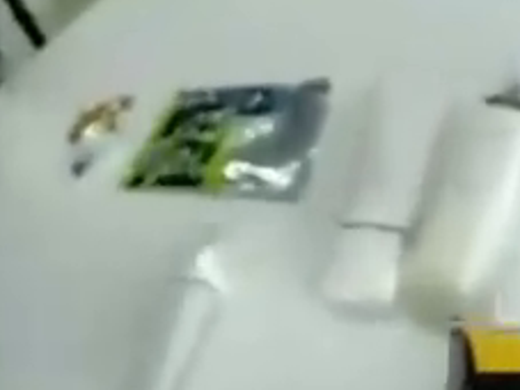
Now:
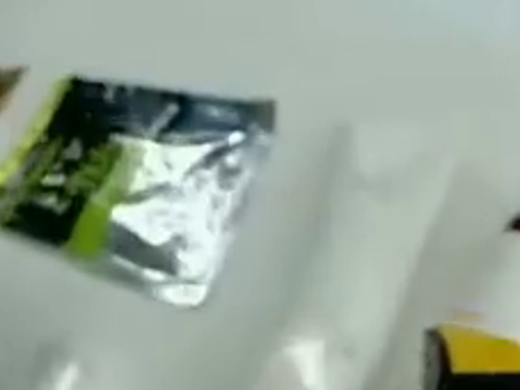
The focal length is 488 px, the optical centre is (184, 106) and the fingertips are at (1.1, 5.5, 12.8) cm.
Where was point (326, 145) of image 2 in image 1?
[366, 94]
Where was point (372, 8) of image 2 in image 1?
[386, 9]
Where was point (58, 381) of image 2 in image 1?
[214, 252]
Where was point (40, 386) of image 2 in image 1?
[202, 256]
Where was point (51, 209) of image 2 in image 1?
[183, 169]
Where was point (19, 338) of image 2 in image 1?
[175, 246]
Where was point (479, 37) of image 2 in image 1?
[461, 15]
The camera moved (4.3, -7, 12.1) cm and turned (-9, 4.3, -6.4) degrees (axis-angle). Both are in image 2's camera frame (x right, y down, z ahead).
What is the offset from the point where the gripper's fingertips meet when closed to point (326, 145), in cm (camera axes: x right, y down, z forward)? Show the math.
In image 1: (366, 94)
Lens distortion: small
With the camera's turn undone = (366, 94) rotated by (9, -4.3, 6.4) degrees = (332, 36)
Shift in y = 36 - 145 = -109 px
Pixels from centre = 36 - 106 = -70 px
Depth = (focal length * move down - pixels from centre * move ahead) / shift = (488 * (-7) - (-70) * 12.1) / (-109) = (-3416 - (-847)) / (-109) = -2569 / (-109) = 23.6 cm
Right of the camera: about 7.1 cm
Down from the camera: about 2.0 cm
Offset = (right, down, depth) - fingertips = (7.1, 2.0, 23.6) - (1.1, 5.5, 12.8) = (6.0, -3.5, 10.8) cm
Between the fingers? no
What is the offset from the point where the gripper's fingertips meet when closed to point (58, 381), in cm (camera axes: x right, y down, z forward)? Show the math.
In image 1: (214, 252)
Lens distortion: too large to triangulate
Estimated depth: about 17.4 cm
Right of the camera: about -5.2 cm
Down from the camera: about 11.4 cm
Offset = (right, down, depth) - fingertips = (-5.2, 11.4, 17.4) - (1.1, 5.5, 12.8) = (-6.3, 5.9, 4.6) cm
Between the fingers? no
